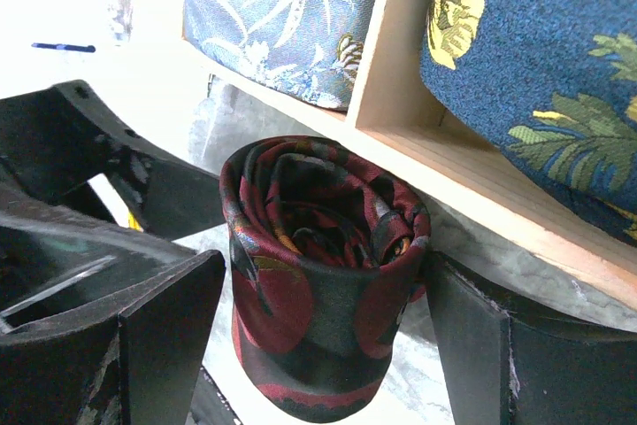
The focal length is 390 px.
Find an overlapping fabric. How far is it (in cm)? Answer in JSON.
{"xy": [330, 221], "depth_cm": 15.0}
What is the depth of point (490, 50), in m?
0.07
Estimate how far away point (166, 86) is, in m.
0.30
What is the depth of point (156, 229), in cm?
22.2
